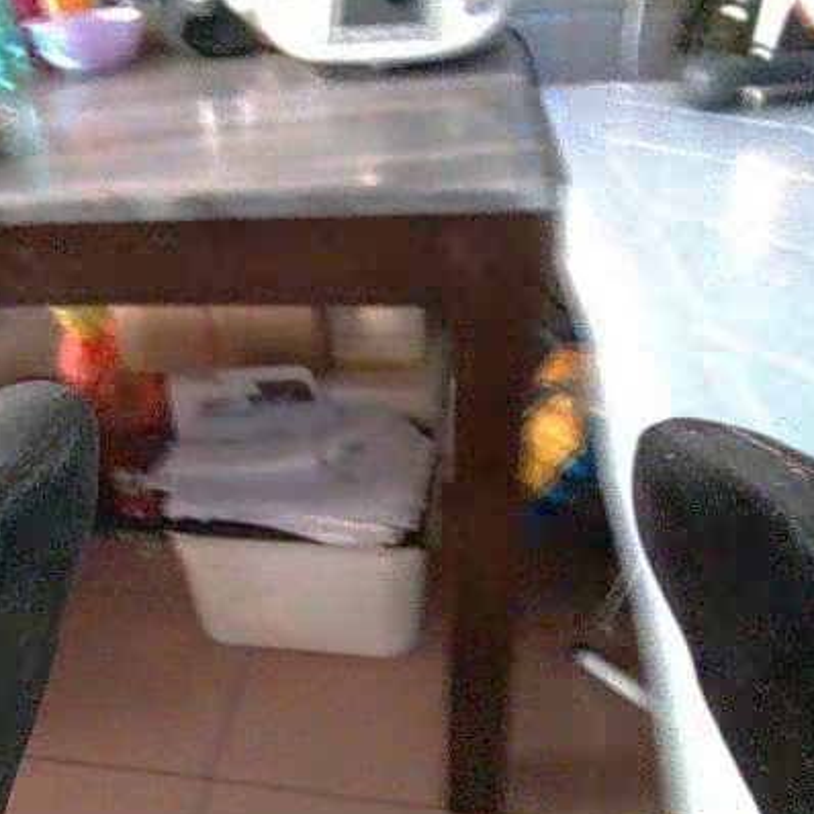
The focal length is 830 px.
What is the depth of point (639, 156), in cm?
53.2
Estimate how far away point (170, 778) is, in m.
0.944
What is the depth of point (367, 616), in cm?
102.2
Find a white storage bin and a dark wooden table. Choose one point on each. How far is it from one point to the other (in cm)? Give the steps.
White storage bin: at (299, 551), depth ≈ 97.3 cm
Dark wooden table: at (148, 201), depth ≈ 53.6 cm
Gap in the image plane ≈ 32.7 cm
Depth gap = 97.3 - 53.6 = 43.7 cm
Distance = sqrt(gap in the image plane^2 + depth gap^2) = sqrt(32.7^2 + 43.7^2) = 54.6 cm
